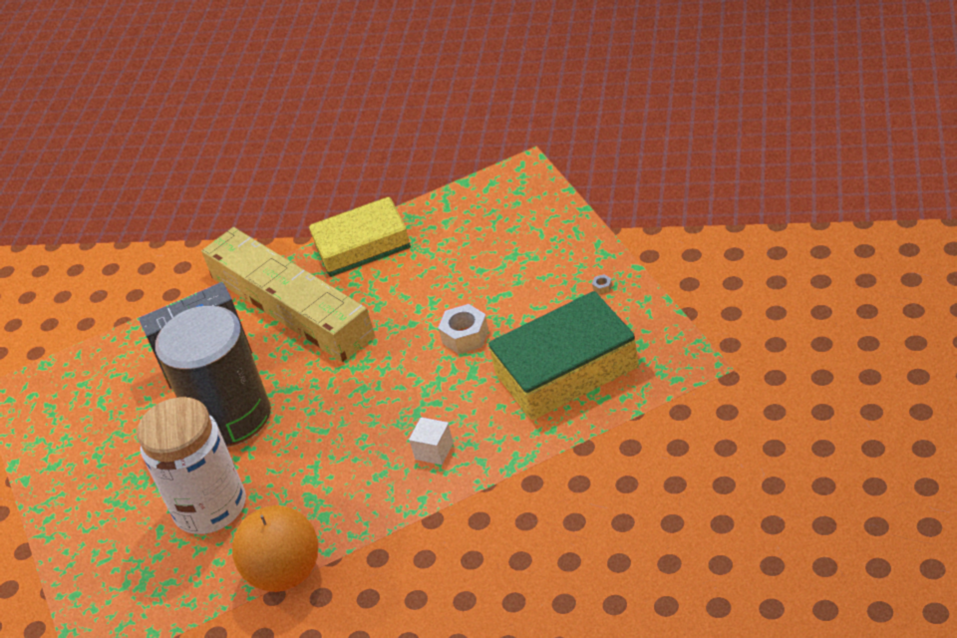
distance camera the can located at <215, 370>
Roughly 1.29 m.
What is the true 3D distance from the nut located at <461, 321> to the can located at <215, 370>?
Around 0.24 m.
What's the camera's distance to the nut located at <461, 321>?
I'd estimate 1.40 m.
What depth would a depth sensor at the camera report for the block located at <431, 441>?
1.28 m or so.
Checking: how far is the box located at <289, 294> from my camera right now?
1.43 m or so.
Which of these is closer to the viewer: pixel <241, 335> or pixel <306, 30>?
Pixel <241, 335> is closer to the camera.
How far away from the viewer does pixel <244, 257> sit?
1.48 m from the camera.
